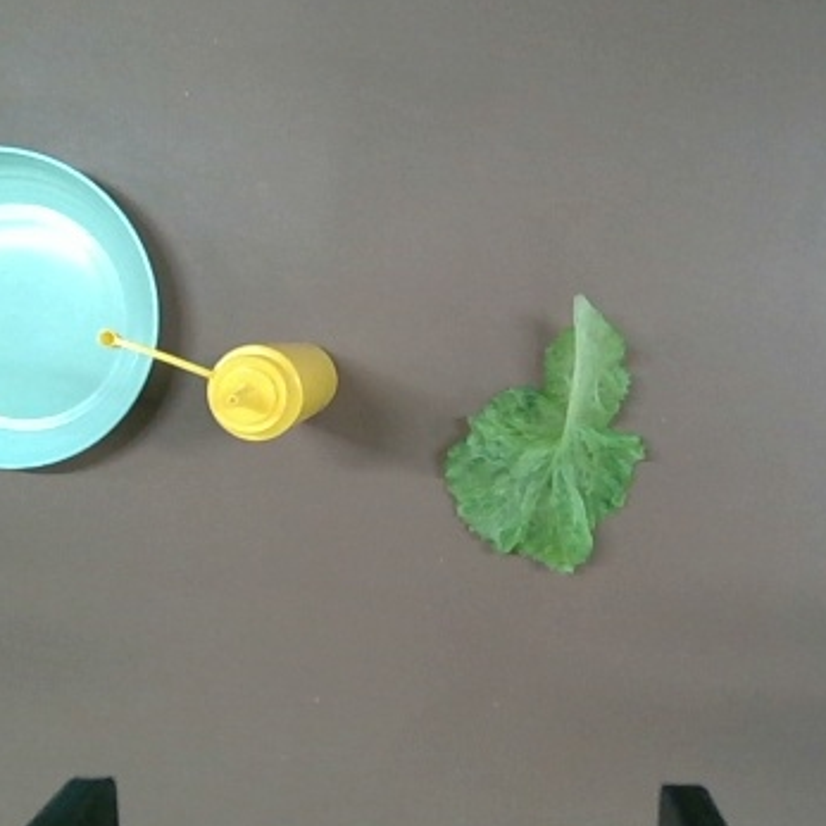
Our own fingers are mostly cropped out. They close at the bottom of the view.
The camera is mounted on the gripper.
In the gripper's frame, the leaf at 539,467 sits relative to its pointing line, up or down, at twelve millimetres up.
With the gripper as reference, the leaf at 539,467 sits to the right.
